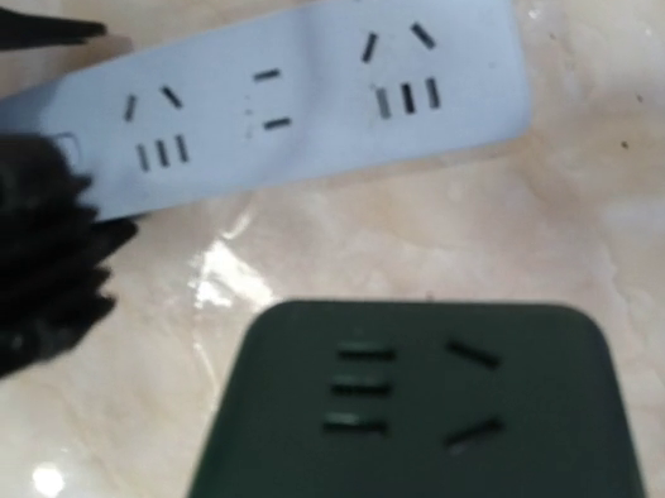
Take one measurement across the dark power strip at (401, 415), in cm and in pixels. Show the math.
True size ≈ 5.1 cm
Edges: (216, 415), (626, 415)
Apparent size = 626 - 216 = 410 px
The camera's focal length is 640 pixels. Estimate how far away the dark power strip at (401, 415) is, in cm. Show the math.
Depth = focal length * true size / apparent size = 640 * 5.1 / 410 = 8.0 cm
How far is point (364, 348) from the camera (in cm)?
8.6
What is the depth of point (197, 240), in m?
0.207
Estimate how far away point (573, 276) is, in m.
0.190
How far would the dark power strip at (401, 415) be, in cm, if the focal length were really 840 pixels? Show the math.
Depth = focal length * true size / apparent size = 840 * 5.1 / 410 = 10.4 cm
